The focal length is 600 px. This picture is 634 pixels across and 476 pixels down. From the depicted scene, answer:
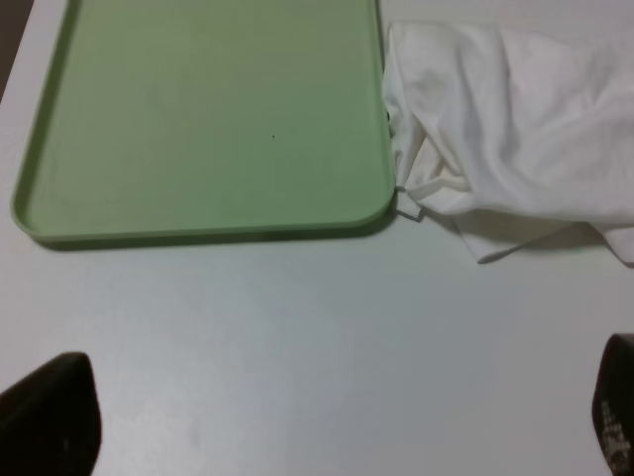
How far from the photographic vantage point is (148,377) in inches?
4.46

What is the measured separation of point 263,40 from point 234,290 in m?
0.204

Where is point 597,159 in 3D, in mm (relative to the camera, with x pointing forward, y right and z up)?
(357, 162, 49)

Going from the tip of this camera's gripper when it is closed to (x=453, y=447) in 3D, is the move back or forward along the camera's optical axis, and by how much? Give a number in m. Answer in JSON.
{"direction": "forward", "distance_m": 0.185}

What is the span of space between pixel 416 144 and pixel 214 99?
5.78 inches

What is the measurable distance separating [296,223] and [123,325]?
0.117 metres

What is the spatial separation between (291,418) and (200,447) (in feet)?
0.159

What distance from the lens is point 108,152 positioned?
40.5cm

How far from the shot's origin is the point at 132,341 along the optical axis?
34.0cm

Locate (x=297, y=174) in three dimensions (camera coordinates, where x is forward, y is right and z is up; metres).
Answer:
(0.394, -0.016, 0.045)

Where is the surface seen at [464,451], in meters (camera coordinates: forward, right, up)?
(0.308, 0.072, -0.107)

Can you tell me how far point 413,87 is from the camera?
391 millimetres

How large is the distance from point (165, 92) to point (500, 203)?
244mm

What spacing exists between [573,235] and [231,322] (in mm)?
215

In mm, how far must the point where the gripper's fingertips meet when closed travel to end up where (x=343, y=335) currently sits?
218

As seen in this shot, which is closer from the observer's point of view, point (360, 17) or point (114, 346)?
point (114, 346)

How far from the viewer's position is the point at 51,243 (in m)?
0.370

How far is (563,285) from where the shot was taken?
0.355 m

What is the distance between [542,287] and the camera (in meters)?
0.355

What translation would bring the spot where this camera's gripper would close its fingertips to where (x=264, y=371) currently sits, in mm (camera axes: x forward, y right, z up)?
(206, -35, -41)

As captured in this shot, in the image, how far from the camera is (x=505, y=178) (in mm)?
345

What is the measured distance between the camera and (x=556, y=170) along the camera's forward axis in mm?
352

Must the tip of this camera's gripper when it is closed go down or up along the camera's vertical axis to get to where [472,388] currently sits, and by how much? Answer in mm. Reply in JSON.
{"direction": "down", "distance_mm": 48}
